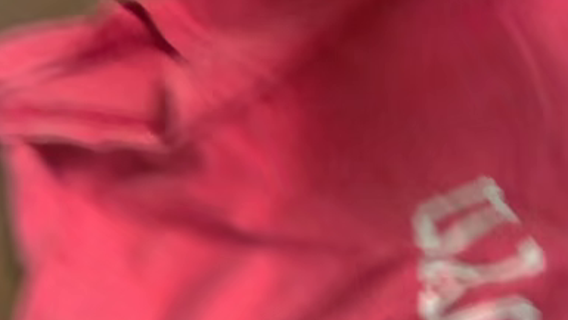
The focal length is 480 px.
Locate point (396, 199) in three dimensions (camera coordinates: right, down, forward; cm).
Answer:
(4.2, 1.5, 18.1)

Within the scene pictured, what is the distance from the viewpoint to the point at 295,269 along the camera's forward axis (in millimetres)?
180

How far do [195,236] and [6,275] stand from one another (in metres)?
0.088

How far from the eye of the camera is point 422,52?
194 mm

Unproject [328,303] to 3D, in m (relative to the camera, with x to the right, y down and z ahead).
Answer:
(0.016, 0.052, 0.174)

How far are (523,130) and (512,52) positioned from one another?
0.031m

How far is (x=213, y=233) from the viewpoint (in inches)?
7.39

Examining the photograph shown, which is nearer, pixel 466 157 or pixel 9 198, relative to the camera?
pixel 466 157

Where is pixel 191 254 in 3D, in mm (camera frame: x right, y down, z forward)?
(-37, 37, 187)

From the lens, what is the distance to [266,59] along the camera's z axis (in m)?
0.199

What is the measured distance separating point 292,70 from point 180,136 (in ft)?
0.175

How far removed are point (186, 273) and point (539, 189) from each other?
133 mm

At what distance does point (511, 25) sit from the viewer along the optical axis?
0.191 m

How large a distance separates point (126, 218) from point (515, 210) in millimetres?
149

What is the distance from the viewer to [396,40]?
0.197 m

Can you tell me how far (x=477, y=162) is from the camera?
0.179m

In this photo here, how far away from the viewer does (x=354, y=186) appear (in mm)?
185

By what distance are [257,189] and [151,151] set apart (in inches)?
1.86

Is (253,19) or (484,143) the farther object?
(253,19)

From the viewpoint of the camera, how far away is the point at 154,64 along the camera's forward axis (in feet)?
0.683

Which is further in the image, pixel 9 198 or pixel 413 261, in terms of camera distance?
pixel 9 198
